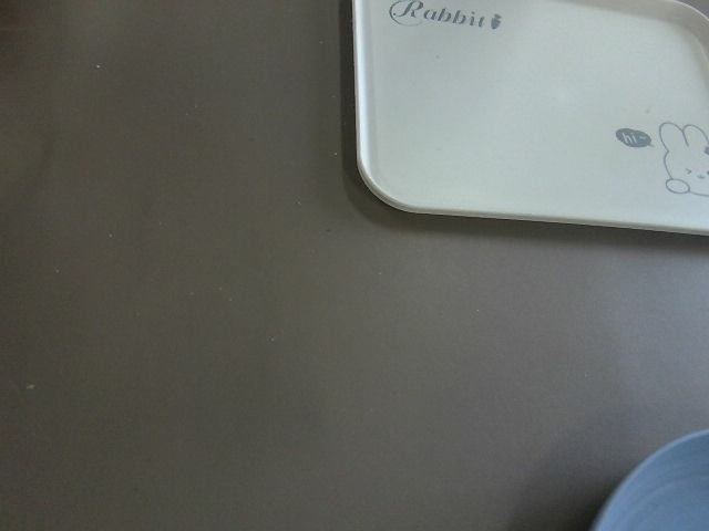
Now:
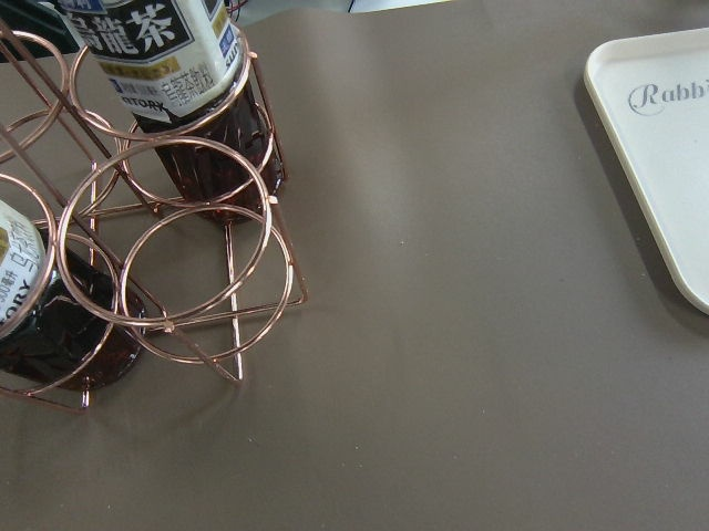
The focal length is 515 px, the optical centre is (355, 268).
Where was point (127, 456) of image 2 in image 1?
out of view
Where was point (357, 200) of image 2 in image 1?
[66, 17]
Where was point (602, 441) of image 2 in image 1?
[223, 288]
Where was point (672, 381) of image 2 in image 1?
[321, 250]
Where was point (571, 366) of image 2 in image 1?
[223, 215]
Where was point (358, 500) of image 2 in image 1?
out of view
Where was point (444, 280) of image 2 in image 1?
[126, 109]
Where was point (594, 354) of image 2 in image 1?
[252, 210]
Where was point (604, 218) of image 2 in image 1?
[319, 97]
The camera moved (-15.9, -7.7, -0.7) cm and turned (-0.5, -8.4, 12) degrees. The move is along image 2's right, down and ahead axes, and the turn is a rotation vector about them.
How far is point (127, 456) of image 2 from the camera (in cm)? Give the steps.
Match in image 1: out of view, so can't triangulate
Depth by eye ≈ 28.2 cm
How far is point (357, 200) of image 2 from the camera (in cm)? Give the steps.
Match in image 1: (66, 17)
Lens distortion: small
With the camera's turn undone = (66, 17) rotated by (0.5, 8.4, -12) degrees = (115, 84)
Shift in x = 115 − 357 = -242 px
Pixels from centre = 115 − 355 = -240 px
Depth = (focal length × move right − pixels from centre × move ahead) / shift = (515 × (-15.9) − (-240) × (-0.7)) / (-242) = (-8188.5 − 168) / (-242) = -8356.5 / (-242) = 34.5 cm
